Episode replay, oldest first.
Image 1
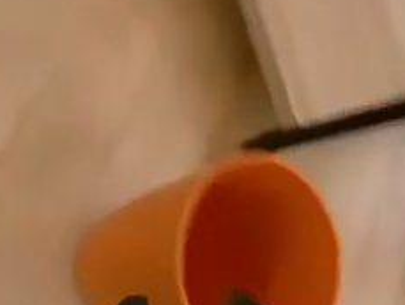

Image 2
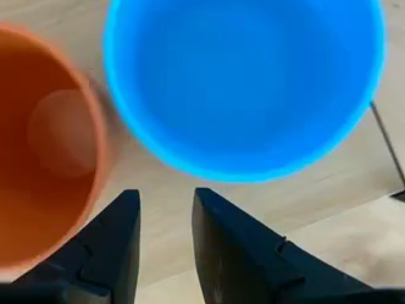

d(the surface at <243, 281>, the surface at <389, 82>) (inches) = 9
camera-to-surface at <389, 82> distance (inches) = 11
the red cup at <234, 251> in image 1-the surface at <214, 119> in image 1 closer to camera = red cup at <234, 251> in image 1
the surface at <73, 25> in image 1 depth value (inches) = 11
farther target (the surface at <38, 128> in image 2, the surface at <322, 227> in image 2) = surface at <322, 227> in image 2
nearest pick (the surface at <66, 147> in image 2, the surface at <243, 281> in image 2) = surface at <243, 281> in image 2
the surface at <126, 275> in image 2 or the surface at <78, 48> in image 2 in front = surface at <126, 275> in image 2
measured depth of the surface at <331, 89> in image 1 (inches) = 13
